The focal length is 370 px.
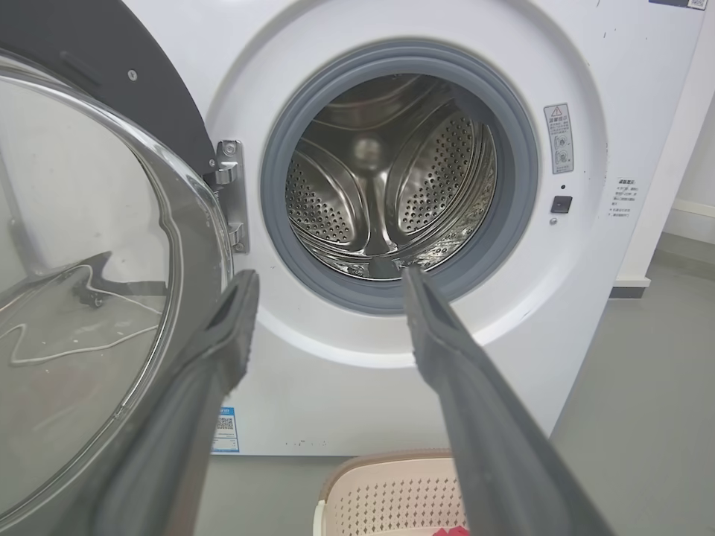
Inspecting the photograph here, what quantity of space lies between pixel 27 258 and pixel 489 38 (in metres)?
0.45

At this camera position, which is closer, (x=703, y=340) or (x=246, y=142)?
(x=246, y=142)

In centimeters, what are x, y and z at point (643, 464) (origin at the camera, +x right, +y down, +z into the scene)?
(53.4, 36.8, 69.6)

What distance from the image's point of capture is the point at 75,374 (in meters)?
0.26

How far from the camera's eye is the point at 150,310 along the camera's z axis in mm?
315

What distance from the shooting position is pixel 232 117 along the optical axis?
39.9 centimetres

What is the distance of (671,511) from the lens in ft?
2.02

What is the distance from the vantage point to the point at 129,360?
30.6 centimetres

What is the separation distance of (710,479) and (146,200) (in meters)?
1.00

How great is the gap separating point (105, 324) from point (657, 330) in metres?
1.34

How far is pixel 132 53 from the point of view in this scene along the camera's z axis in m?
0.25

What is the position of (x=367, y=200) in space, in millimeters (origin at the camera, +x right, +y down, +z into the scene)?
(22, -157, 851)

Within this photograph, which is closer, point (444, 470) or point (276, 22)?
point (276, 22)

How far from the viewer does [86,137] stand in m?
0.23

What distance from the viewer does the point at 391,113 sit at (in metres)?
0.76

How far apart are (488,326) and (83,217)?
0.50 meters

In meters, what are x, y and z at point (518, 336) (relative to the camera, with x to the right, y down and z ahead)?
(0.230, 0.099, 0.541)

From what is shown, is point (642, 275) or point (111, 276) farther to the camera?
point (642, 275)

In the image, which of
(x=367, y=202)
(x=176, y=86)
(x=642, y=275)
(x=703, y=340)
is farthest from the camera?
(x=642, y=275)

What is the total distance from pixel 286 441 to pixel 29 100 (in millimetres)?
580

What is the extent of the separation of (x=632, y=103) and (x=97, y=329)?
0.57 metres

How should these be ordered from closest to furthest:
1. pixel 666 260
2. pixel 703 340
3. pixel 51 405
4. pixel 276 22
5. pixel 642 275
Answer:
pixel 51 405 < pixel 276 22 < pixel 703 340 < pixel 642 275 < pixel 666 260

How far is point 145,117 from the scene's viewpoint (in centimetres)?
27.3
